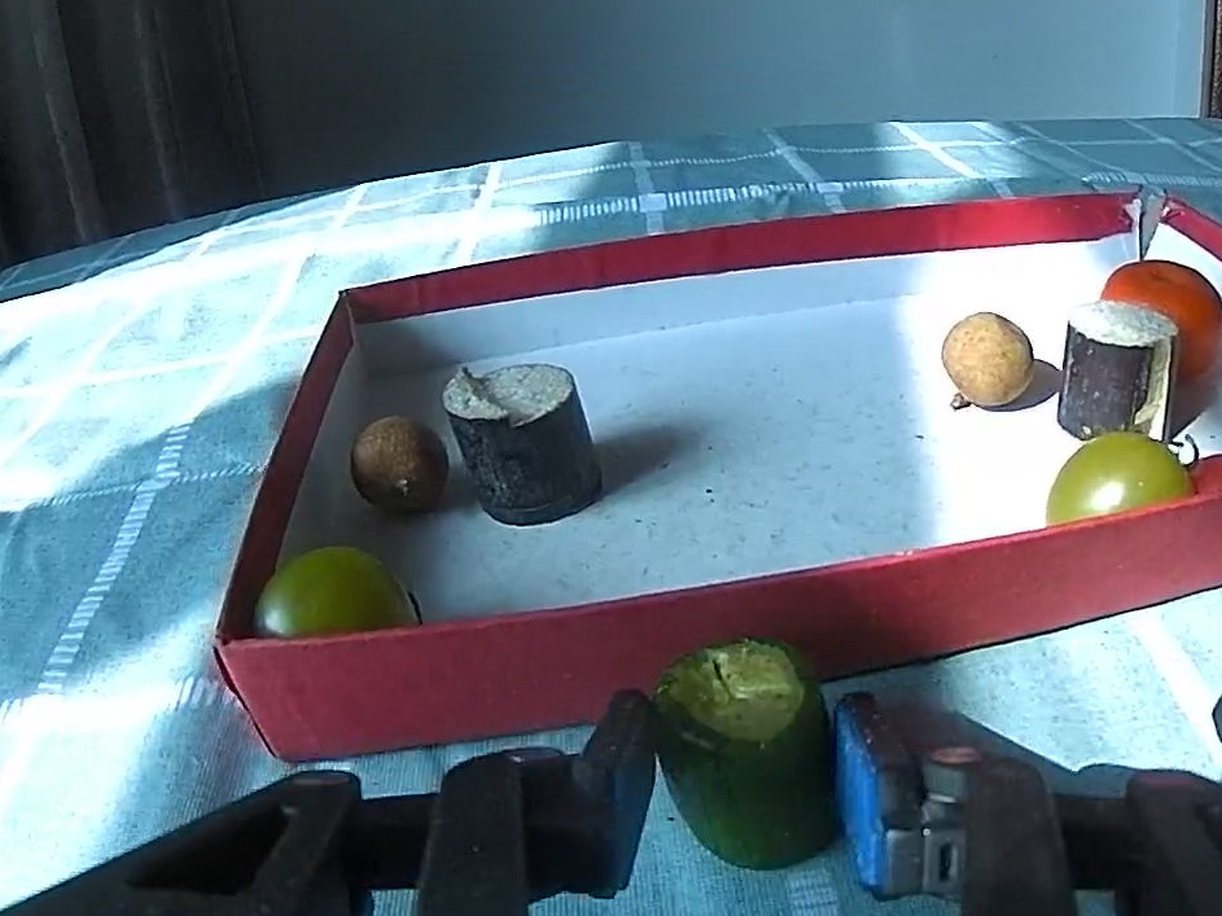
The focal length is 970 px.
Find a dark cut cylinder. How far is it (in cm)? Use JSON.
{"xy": [518, 425], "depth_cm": 23.0}
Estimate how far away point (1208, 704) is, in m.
0.183
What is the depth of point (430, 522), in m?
0.247
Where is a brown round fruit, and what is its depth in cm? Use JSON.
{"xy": [397, 460], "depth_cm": 23.9}
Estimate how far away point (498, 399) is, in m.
0.240
